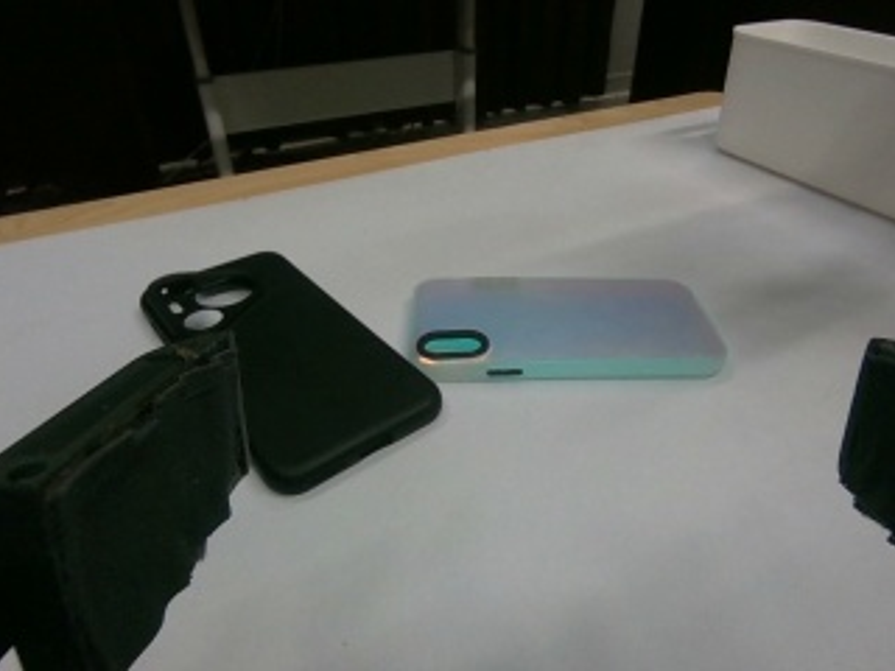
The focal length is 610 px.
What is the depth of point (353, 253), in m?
0.364
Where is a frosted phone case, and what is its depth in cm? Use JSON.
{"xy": [502, 328], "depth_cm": 28.8}
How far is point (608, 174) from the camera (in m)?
0.474
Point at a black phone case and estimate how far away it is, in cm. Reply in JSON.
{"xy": [339, 398], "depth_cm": 24.8}
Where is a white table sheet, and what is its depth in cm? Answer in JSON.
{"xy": [611, 524], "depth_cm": 21.4}
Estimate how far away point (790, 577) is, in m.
0.199
